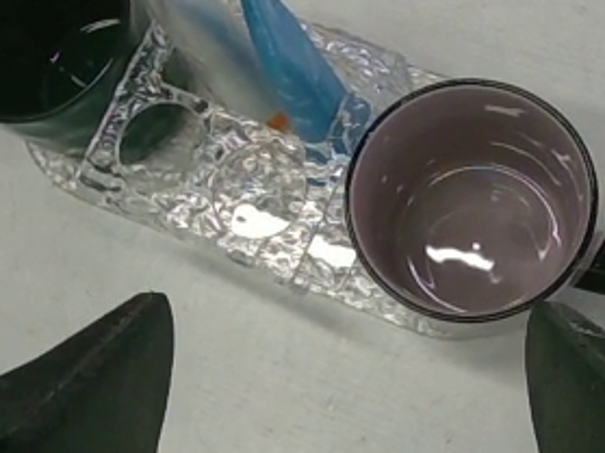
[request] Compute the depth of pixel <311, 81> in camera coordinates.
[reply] 29.4 centimetres
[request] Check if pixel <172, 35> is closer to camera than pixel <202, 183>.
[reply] Yes
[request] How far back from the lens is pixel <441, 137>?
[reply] 34.1 centimetres
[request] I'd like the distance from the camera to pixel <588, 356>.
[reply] 11.1 centimetres
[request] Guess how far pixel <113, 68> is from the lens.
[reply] 34.7 centimetres
